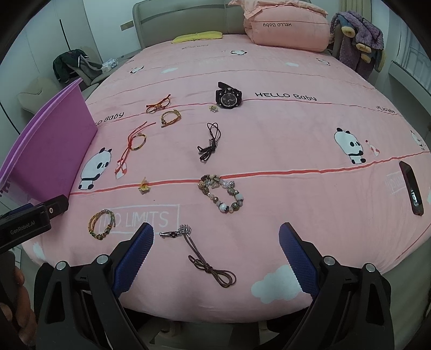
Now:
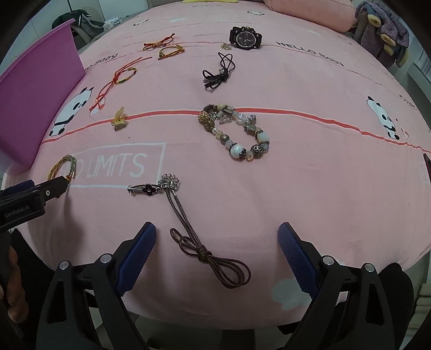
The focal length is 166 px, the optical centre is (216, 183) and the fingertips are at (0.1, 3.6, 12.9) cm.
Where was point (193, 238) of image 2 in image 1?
[201, 259]
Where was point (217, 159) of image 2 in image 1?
[211, 213]
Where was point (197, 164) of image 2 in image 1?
[200, 217]
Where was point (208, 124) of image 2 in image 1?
[204, 190]
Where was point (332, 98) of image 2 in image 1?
[296, 148]
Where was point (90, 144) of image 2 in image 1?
[123, 203]
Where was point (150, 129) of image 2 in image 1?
[168, 194]
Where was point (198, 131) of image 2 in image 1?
[198, 195]
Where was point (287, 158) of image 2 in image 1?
[255, 208]
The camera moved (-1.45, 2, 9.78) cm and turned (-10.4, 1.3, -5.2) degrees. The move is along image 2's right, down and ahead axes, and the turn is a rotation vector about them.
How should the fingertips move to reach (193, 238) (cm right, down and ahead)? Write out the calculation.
Same point in image 1: (201, 259)
Lens distortion: too large to triangulate
Depth by eye ≈ 11.8 cm
Right of the camera ≈ -1.7 cm
Down from the camera ≈ 4.1 cm
From the fingertips = (right, down, depth) − fingertips = (-1.7, 4.1, 11.8) − (0.1, 3.6, 12.9) = (-1.8, 0.5, -1.1) cm
If I closed now, would that point be between the fingertips? yes
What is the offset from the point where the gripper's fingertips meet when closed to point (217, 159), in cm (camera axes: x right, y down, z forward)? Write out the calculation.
Same point in image 1: (211, 213)
Lens distortion: small
Corrected for the turn = (211, 213) rotated by (10.4, -1.3, 5.2) degrees = (206, 182)
Parallax in y = 182 − 159 = 23 px
Pixels from centre = 182 − 183 = -1 px
Depth = (focal length × move down − pixels from centre × move ahead) / parallax = (166 × 2 − (-1) × 9.78) / 23 = (332 − (-9.78)) / 23 = 341.78 / 23 = 14.9 cm
Right of the camera = (x − centre x) × depth / focal length = (217 − 216) × 14.9 / 166 = 0.1 cm
Down from the camera = (y − centre y) × depth / focal length = (159 − 183) × 14.9 / 166 = -2.2 cm
From the fingertips = (right, down, depth) − fingertips = (0.1, -2.2, 14.9) − (0.1, 3.6, 12.9) = (0.0, -5.8, 2.0) cm
If I closed now, would that point be between the fingertips? no
